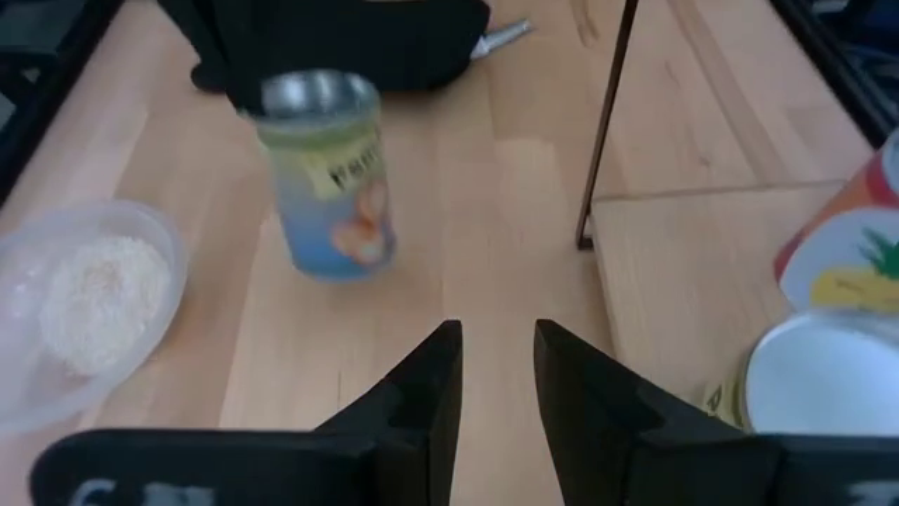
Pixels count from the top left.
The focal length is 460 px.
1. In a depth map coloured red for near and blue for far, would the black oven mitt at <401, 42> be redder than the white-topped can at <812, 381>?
no
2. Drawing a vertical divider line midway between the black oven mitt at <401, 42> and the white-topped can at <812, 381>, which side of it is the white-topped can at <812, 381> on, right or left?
right
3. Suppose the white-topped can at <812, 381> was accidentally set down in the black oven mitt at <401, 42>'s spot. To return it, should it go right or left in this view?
right
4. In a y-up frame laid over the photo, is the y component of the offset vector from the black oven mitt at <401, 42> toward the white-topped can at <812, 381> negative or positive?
negative
